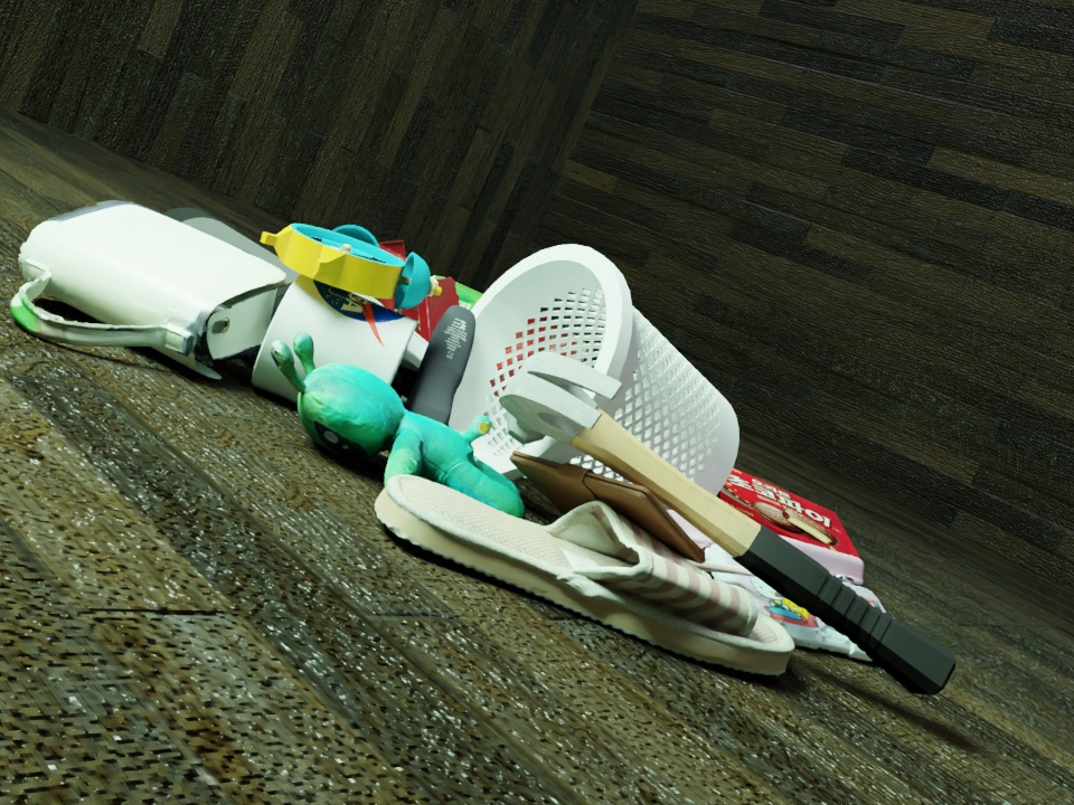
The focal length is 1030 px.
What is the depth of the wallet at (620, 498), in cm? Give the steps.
Opposite edges: (511, 455), (703, 559)
Real size ≈ 14.2 cm
Size in the image = √((703 − 511)² + (559 − 455)²) = 218 px
Distance from the camera = focal length × real size / size in the image = 1030 × 14.2 / 218 = 67.1 cm
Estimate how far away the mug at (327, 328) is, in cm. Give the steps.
Opposite edges: (268, 327), (395, 375)
Real size ≈ 10.2 cm
Size in the image = √((395 − 268)² + (375 − 327)²) = 136 px
Distance from the camera = focal length × real size / size in the image = 1030 × 10.2 / 136 = 77.2 cm
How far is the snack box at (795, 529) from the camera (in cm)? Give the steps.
Opposite edges: (728, 474), (864, 566)
Real size ≈ 16.5 cm
Size in the image = √((864 − 728)² + (566 − 474)²) = 164 px
Distance from the camera = focal length × real size / size in the image = 1030 × 16.5 / 164 = 103.6 cm
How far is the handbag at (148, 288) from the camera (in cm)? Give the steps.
Opposite edges: (20, 252), (274, 313)
Real size ≈ 17.9 cm
Size in the image = √((274 − 20)² + (313 − 252)²) = 261 px
Distance from the camera = focal length × real size / size in the image = 1030 × 17.9 / 261 = 70.6 cm
